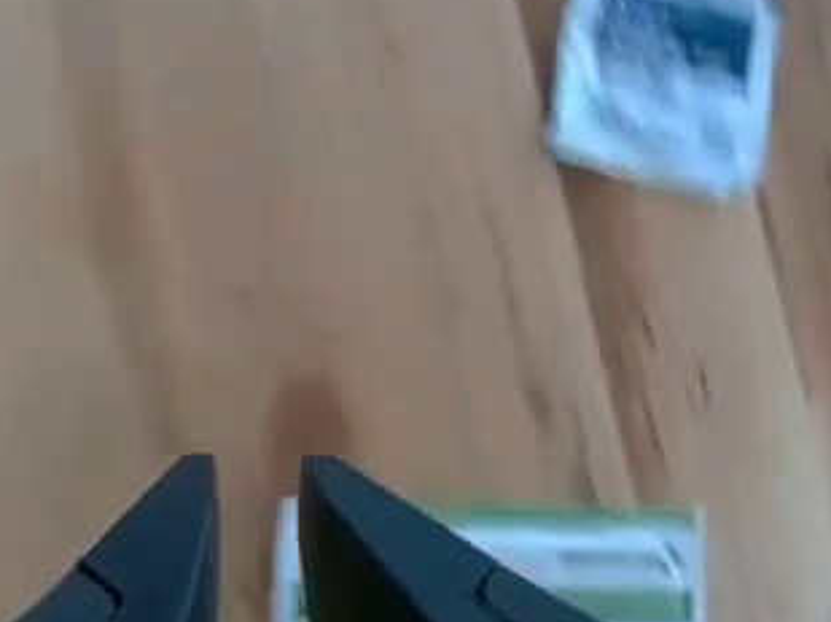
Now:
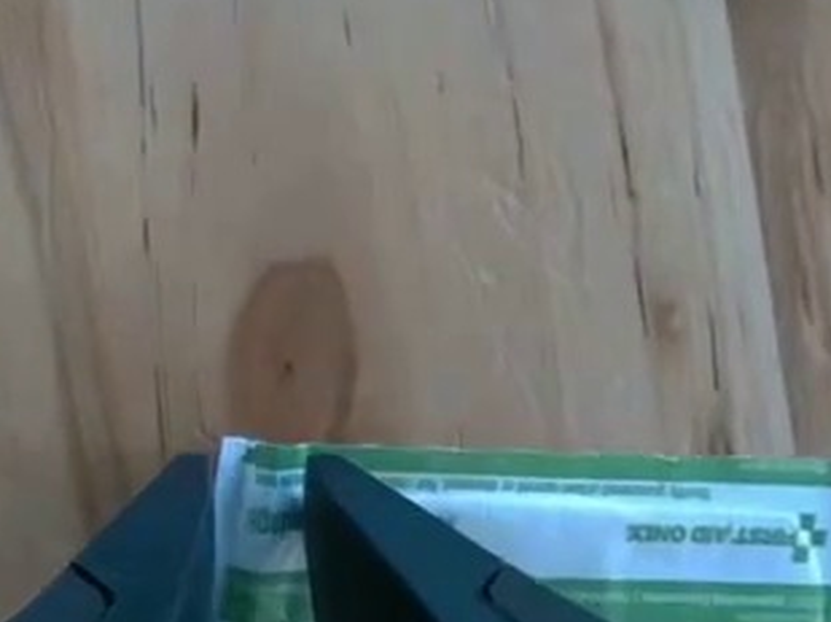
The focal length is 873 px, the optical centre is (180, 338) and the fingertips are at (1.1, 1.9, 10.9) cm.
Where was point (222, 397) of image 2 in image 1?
[265, 470]
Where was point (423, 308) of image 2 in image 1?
[390, 406]
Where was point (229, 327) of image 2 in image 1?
[265, 422]
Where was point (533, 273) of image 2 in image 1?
[457, 380]
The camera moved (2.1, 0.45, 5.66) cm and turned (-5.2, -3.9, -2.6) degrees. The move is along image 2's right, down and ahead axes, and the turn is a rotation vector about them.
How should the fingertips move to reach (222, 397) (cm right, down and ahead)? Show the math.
In image 1: (265, 470)
Lens distortion: small
With the camera's turn undone = (265, 470) rotated by (5.2, 3.9, 2.6) degrees = (320, 396)
Parallax in x = 320 - 222 = 98 px
Pixels from centre = 320 - 180 = 140 px
Depth = (focal length * move right - pixels from centre * move ahead) / parallax = (873 * 2.1 - 140 * 5.66) / 98 = (1833.3 - 792.4) / 98 = 1040.9 / 98 = 10.6 cm
Right of the camera = (x - centre x) * depth / focal length = (222 - 180) * 10.6 / 873 = 0.5 cm
Down from the camera = (y - centre y) * depth / focal length = (397 - 338) * 10.6 / 873 = 0.7 cm
From the fingertips = (right, down, depth) - fingertips = (0.5, 0.7, 10.6) - (1.1, 1.9, 10.9) = (-0.6, -1.2, -0.3) cm
Between the fingers? maybe
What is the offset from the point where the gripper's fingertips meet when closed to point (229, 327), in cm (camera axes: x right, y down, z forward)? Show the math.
In image 1: (265, 422)
Lens distortion: small
With the camera's turn undone = (265, 422) rotated by (5.2, 3.9, 2.6) degrees = (323, 348)
Parallax in x = 323 - 229 = 94 px
Pixels from centre = 323 - 180 = 143 px
Depth = (focal length * move right - pixels from centre * move ahead) / parallax = (873 * 2.1 - 143 * 5.66) / 94 = (1833.3 - 809.38) / 94 = 1023.92 / 94 = 10.9 cm
Right of the camera = (x - centre x) * depth / focal length = (229 - 180) * 10.9 / 873 = 0.6 cm
Down from the camera = (y - centre y) * depth / focal length = (327 - 338) * 10.9 / 873 = -0.1 cm
From the fingertips = (right, down, depth) - fingertips = (0.6, -0.1, 10.9) - (1.1, 1.9, 10.9) = (-0.5, -2.0, 0.0) cm
Between the fingers? no
